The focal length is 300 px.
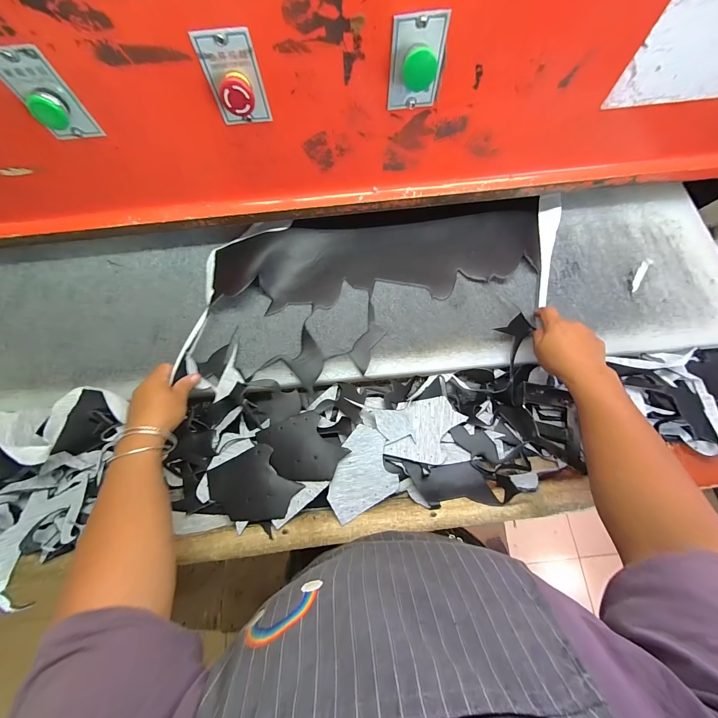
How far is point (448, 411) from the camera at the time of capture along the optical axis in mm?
479

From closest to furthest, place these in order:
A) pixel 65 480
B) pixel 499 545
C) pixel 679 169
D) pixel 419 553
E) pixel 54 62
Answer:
pixel 419 553, pixel 54 62, pixel 65 480, pixel 679 169, pixel 499 545

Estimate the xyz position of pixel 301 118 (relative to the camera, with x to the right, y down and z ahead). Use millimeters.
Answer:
(-75, -316, 399)

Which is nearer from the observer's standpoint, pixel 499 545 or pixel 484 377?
pixel 484 377

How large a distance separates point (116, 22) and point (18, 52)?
108mm

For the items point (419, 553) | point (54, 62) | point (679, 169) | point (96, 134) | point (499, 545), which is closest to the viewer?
point (419, 553)

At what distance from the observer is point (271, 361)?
500mm

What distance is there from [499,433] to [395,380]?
0.179m

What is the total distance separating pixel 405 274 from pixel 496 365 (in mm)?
220

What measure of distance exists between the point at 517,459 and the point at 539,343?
17.7 cm

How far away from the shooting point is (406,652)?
18.0cm

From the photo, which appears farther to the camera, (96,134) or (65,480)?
(65,480)

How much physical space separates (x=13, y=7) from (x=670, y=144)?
912mm

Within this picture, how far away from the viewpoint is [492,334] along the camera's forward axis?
50.8 cm

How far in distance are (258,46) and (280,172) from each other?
14.8cm

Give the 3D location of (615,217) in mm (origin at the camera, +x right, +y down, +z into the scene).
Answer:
(492, -272, 582)

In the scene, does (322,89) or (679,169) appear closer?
(322,89)

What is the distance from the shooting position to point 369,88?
375mm

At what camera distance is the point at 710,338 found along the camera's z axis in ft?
1.674

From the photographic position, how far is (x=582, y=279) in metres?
0.544

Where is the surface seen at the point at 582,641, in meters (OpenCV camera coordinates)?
(0.142, 0.179, 0.193)

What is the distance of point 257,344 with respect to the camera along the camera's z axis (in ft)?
1.678

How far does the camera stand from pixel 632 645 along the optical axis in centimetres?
19.4
